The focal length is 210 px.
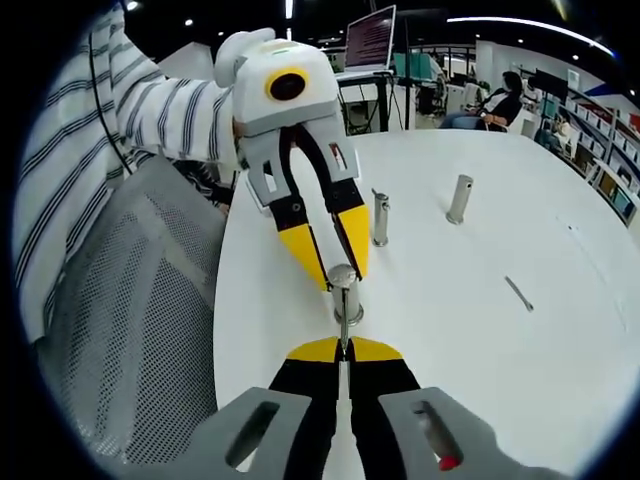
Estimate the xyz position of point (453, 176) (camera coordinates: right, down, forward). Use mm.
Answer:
(220, -126, 331)

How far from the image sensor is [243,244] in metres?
0.269

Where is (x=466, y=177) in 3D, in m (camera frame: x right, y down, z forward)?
(0.160, -0.081, 0.210)

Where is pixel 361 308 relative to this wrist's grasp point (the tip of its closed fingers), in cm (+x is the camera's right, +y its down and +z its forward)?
(2.1, -0.5, 5.9)

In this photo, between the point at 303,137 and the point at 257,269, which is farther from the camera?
the point at 257,269

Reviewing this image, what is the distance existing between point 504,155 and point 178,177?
745 mm

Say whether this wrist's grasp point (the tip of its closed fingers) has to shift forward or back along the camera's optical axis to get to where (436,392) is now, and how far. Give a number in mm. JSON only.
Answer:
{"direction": "back", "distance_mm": 74}

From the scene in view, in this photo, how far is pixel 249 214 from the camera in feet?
1.037

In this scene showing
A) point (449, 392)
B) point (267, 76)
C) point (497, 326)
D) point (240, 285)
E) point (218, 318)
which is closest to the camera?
point (267, 76)

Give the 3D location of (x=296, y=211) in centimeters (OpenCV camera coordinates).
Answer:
(-2.4, -2.2, 13.5)

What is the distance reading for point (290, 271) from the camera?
0.229 metres

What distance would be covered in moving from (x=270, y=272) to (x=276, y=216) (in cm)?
11.4

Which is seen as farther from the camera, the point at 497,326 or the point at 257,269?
the point at 257,269

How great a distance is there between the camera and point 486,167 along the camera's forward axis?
0.354 metres

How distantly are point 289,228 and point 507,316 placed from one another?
222 mm

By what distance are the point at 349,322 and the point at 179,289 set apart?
0.659 feet

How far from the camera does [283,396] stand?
0.054m

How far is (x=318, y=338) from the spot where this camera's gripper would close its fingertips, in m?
0.055

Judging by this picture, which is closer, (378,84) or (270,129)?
(270,129)

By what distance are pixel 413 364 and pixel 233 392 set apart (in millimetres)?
158

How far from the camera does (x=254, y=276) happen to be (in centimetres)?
23.0

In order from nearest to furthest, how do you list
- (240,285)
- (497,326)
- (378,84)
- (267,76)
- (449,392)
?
(267,76) < (449,392) < (497,326) < (240,285) < (378,84)

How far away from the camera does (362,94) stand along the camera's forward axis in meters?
1.525

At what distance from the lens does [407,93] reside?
138.9 cm

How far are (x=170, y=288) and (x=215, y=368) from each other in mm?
108

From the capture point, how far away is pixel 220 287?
0.224m

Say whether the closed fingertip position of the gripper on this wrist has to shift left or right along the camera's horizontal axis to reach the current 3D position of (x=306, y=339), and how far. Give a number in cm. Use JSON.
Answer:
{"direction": "left", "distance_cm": 2.8}
